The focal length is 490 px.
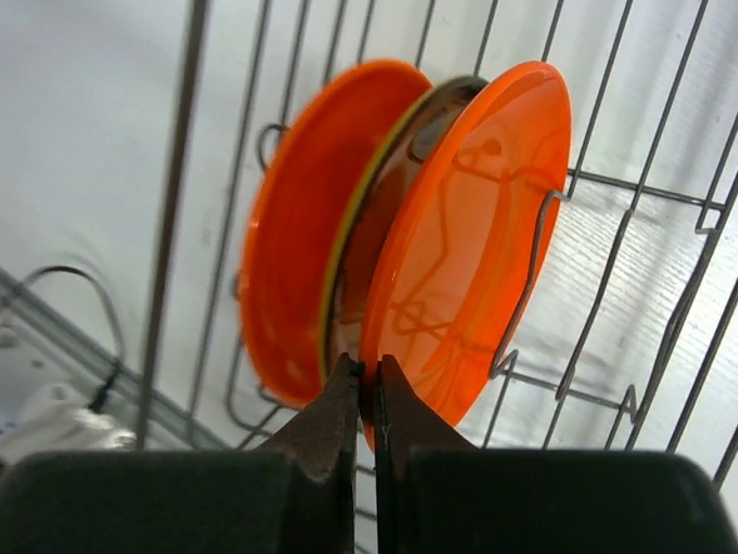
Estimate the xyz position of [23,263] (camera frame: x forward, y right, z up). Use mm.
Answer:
(350, -247, 9)

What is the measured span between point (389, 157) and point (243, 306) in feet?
0.21

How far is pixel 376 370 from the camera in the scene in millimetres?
127

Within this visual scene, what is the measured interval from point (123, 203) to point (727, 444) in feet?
1.27

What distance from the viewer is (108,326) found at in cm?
34.1

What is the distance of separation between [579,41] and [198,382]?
0.994 ft

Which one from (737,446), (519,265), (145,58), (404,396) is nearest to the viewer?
(404,396)

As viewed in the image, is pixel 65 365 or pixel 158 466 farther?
pixel 65 365

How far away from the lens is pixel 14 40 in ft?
1.07

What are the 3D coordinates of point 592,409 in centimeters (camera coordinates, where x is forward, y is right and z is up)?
(27.3, 12.5, -7.4)

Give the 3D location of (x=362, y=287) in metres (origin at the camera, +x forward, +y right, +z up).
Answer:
(0.148, -0.002, -0.003)

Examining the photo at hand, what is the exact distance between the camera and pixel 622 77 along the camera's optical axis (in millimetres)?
247

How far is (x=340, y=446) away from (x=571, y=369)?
225mm

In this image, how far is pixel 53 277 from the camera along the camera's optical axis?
0.35 m

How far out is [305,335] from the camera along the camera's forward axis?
0.17m

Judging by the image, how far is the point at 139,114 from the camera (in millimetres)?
312

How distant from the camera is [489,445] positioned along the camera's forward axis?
286 mm

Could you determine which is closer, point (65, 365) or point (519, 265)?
point (519, 265)

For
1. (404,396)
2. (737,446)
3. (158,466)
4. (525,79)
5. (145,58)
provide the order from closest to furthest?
(158,466), (404,396), (525,79), (737,446), (145,58)

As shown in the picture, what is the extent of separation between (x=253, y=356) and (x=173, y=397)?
0.21 m

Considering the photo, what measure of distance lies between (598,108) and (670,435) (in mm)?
181

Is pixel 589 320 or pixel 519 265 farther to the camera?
pixel 589 320

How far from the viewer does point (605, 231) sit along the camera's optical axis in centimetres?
25.8
